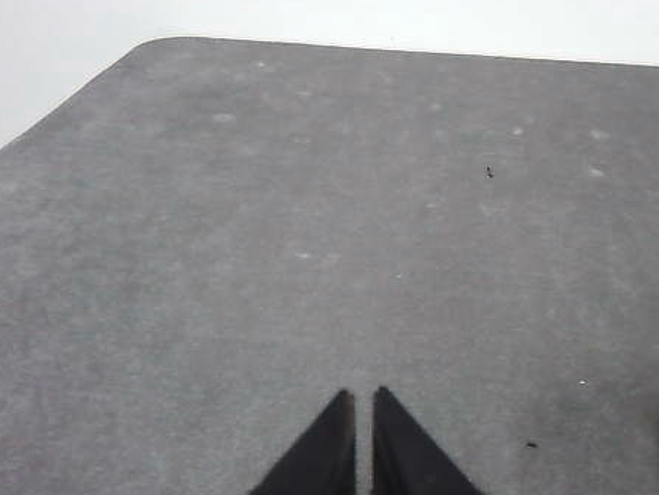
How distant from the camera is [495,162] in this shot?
48.2cm

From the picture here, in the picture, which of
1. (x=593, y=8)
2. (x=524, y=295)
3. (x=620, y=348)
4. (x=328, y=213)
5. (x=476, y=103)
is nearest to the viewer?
(x=620, y=348)

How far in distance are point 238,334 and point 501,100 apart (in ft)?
1.233

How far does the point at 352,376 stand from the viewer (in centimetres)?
29.4

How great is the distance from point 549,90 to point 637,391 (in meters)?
0.395

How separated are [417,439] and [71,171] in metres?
0.412

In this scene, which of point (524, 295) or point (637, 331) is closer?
point (637, 331)

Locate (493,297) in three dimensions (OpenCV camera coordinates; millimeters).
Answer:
(86, 26, 344)

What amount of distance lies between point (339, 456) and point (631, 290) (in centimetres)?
30.1

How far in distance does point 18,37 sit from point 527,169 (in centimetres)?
57.1

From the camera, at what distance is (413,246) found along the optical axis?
38.5 centimetres

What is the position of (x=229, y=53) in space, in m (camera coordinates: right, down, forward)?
(-0.102, -0.199, 0.690)

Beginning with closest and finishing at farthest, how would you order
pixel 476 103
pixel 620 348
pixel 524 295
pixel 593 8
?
pixel 620 348
pixel 524 295
pixel 476 103
pixel 593 8

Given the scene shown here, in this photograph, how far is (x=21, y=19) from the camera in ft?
2.394

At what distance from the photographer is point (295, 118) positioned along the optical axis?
546 mm

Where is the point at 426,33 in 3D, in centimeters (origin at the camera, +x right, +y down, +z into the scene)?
(10.1, -22.4, 69.4)

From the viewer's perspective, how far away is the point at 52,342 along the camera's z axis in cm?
31.3

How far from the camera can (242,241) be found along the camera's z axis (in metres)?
0.388

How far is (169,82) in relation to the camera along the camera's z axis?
610mm

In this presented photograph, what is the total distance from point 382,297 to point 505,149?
0.216 meters

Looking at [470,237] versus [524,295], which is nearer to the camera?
[524,295]

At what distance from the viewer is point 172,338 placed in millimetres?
315

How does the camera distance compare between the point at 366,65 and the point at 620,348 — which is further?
the point at 366,65
